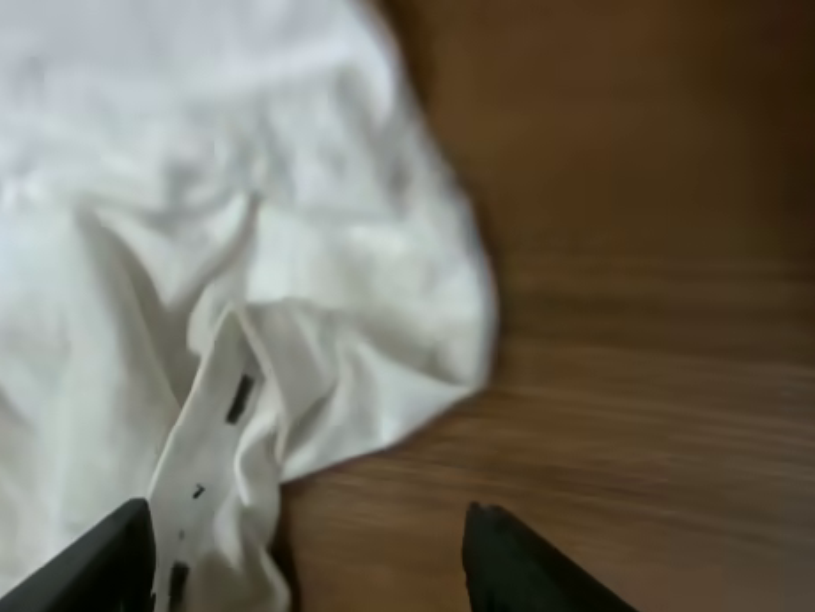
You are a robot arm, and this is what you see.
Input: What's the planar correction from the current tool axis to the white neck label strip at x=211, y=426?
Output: 1.4 inches left and 1.4 inches down.
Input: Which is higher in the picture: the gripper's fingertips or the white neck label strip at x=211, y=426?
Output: The white neck label strip at x=211, y=426.
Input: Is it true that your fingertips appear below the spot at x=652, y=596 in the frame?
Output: No.
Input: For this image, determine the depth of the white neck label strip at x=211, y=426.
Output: Approximately 7.1 inches.
